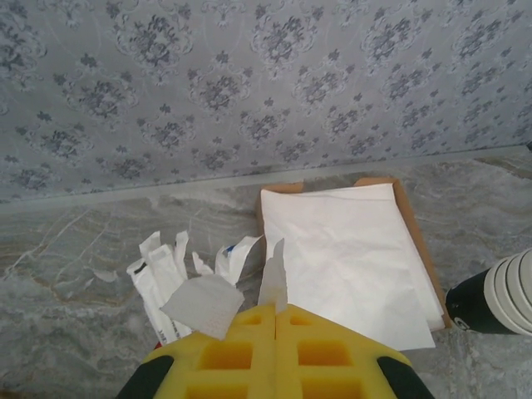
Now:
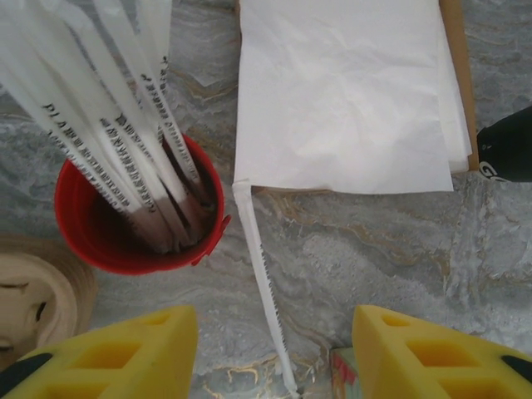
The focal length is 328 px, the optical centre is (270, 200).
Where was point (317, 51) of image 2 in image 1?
[318, 245]
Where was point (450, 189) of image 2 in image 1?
[433, 345]
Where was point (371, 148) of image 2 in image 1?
[366, 314]
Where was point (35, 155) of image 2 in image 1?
[105, 333]
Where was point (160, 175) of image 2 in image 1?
hidden
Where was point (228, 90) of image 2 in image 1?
[253, 272]
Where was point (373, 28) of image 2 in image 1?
[354, 225]
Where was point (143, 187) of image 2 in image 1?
hidden
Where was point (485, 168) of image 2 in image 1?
[459, 322]
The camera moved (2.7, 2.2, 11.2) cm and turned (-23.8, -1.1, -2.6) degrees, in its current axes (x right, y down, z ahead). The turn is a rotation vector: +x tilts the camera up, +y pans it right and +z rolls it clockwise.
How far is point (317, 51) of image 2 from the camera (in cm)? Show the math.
In image 1: (318, 245)
Lens distortion: small
Corrected for the turn = (318, 245) rotated by (23.8, 1.1, 2.6) degrees = (327, 108)
Parallax in y = 108 − 51 = 57 px
Pixels from centre = 108 − 200 = -92 px
Depth = (focal length × move down − pixels from centre × move ahead) ÷ parallax = (328 × 2.2 − (-92) × 11.2) ÷ 57 = (721.6 − (-1030.4)) ÷ 57 = 1752 ÷ 57 = 30.7 cm
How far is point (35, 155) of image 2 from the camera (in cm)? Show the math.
In image 1: (105, 333)
Lens distortion: small
Corrected for the turn = (105, 333) rotated by (23.8, 1.1, 2.6) degrees = (121, 183)
Parallax in x = 121 − 35 = 86 px
Pixels from centre = 121 − 270 = -149 px
Depth = (focal length × move right − pixels from centre × move ahead) ÷ parallax = (328 × 2.7 − (-149) × 11.2) ÷ 86 = (885.6 − (-1668.8)) ÷ 86 = 2554.4 ÷ 86 = 29.7 cm
